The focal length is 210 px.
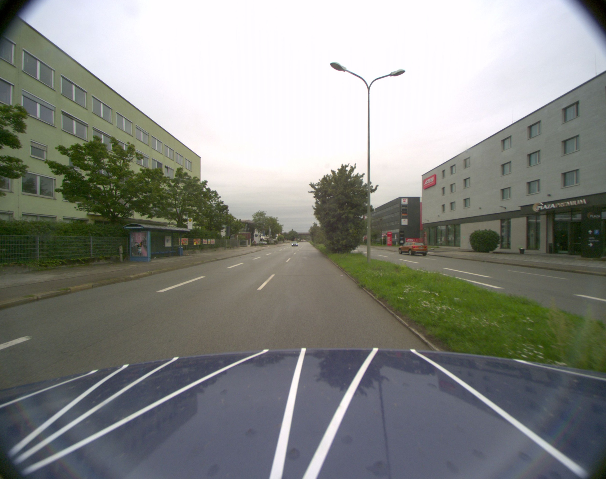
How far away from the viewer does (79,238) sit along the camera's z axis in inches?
484

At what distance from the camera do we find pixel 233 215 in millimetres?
38808

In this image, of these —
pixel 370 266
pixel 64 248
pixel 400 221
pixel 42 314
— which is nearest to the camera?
pixel 42 314

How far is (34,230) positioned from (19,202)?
11626 millimetres

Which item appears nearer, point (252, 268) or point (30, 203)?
point (252, 268)

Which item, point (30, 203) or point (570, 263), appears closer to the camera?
point (570, 263)

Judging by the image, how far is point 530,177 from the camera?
23515 millimetres

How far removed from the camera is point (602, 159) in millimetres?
17803

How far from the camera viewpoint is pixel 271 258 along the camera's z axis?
20.3 meters

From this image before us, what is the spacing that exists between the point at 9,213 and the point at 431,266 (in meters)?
31.0

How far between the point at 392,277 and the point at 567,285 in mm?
7386

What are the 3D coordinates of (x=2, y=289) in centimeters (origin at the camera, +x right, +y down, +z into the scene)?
(-1048, 165, 739)

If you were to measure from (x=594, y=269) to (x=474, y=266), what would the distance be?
5362 mm

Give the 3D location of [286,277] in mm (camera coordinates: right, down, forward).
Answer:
(-801, 1612, 9509)

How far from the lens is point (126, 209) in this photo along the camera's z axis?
14799mm

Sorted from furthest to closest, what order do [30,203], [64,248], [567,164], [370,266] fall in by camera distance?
[567,164] > [30,203] > [64,248] > [370,266]

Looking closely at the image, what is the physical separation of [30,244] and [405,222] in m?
57.9

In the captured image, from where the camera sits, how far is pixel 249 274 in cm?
1093

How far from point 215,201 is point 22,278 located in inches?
909

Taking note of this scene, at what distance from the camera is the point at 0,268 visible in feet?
29.2

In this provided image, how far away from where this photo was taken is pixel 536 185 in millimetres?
23052

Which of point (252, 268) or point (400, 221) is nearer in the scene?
point (252, 268)

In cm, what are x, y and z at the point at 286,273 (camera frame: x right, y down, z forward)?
(-90, 160, 1062)
